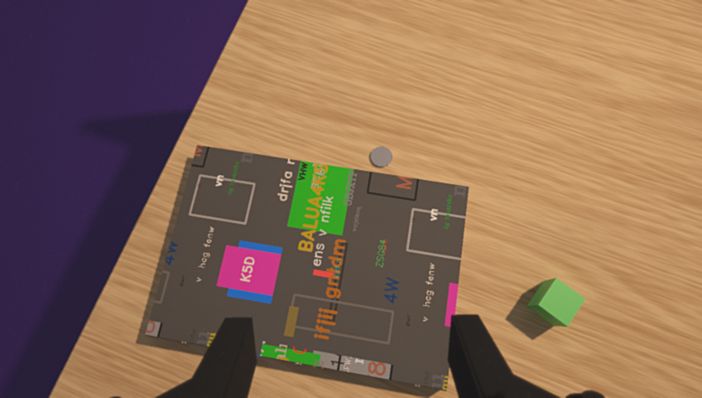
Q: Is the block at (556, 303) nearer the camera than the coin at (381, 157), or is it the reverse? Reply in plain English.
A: Between the coin at (381, 157) and the block at (556, 303), the nearer to the camera turns out to be the block.
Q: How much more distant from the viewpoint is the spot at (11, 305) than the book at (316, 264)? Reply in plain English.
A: The spot at (11, 305) is farther from the camera than the book at (316, 264) by 0.760 meters.
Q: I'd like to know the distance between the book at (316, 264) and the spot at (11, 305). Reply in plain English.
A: The Euclidean distance from the book at (316, 264) to the spot at (11, 305) measures 1.120 meters.
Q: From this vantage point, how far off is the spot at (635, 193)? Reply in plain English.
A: The estimated depth of the spot at (635, 193) from the camera is 0.380 meters.
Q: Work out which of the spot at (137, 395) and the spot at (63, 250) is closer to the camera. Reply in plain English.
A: Of the spot at (137, 395) and the spot at (63, 250), the shallower in depth is the spot at (137, 395).
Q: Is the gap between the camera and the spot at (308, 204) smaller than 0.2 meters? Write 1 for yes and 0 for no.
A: 0
